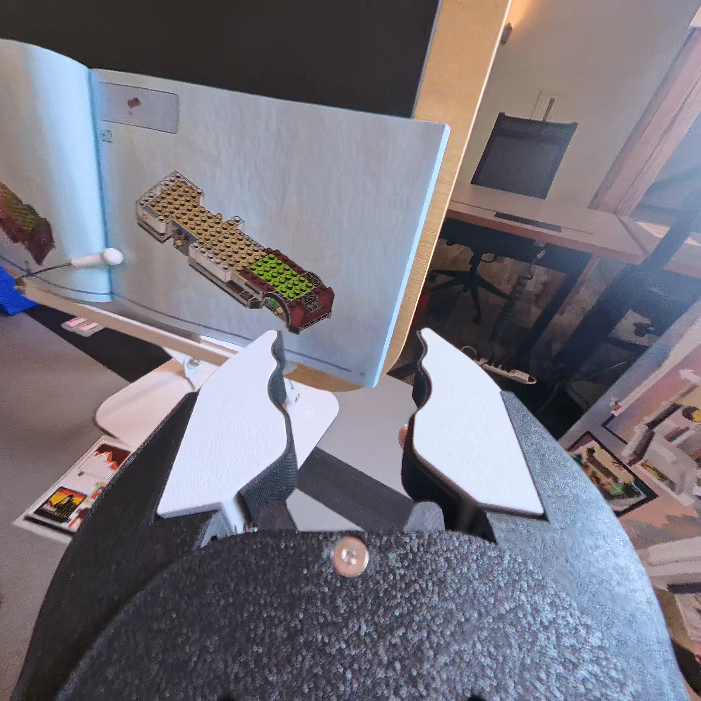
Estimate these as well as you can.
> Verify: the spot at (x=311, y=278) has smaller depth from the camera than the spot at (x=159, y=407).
yes
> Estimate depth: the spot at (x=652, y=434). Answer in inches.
approximately 7.6 inches
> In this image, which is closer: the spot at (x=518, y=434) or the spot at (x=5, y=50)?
the spot at (x=518, y=434)
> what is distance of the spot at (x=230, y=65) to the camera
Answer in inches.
approximately 5.4 inches
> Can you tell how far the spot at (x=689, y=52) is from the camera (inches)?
approximately 54.5 inches
